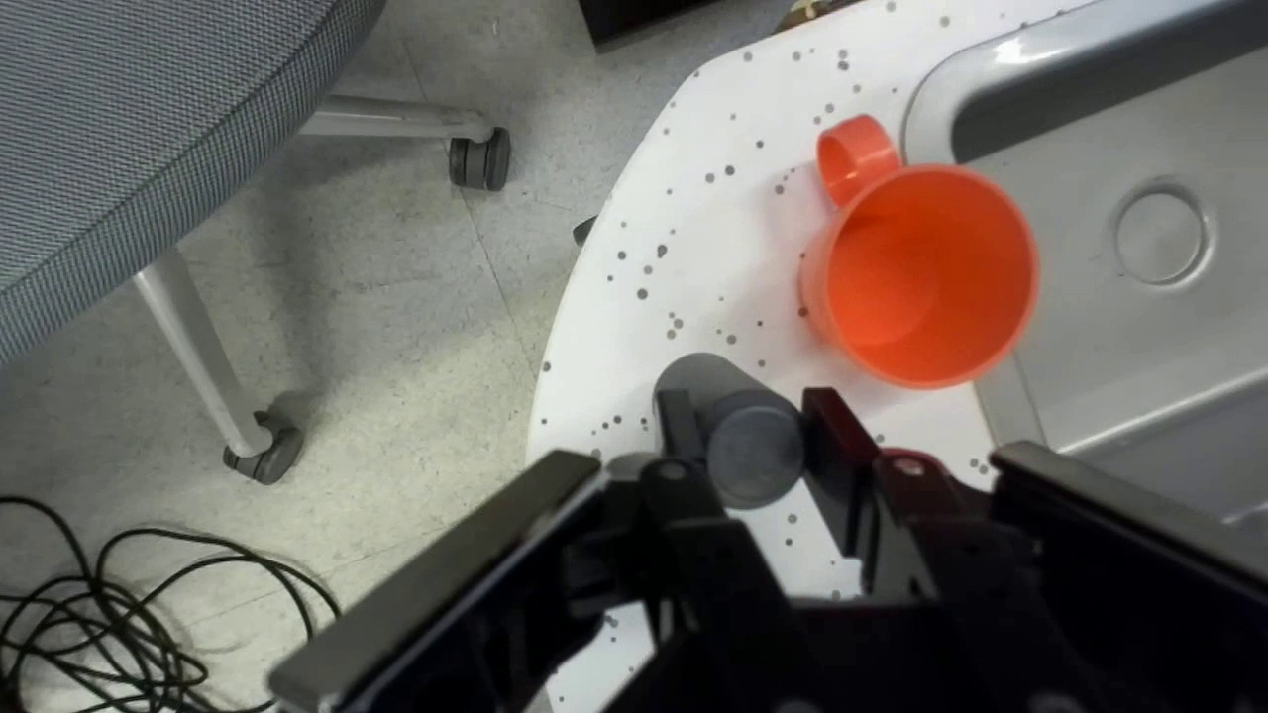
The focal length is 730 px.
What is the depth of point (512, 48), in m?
0.745
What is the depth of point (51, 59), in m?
0.292
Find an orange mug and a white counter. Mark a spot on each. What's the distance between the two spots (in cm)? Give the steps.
Orange mug: pixel (925, 277), depth ≈ 21.8 cm
White counter: pixel (707, 217), depth ≈ 22.0 cm
Difference in the image plane ≈ 6.8 cm
Depth difference = 22.0 − 21.8 = 0.2 cm
Straight-line distance = √(difference in the image plane² + depth difference²) = √(6.8² + 0.2²) = 6.8 cm
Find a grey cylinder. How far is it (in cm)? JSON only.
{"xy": [756, 450], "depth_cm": 15.5}
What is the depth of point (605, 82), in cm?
75.2
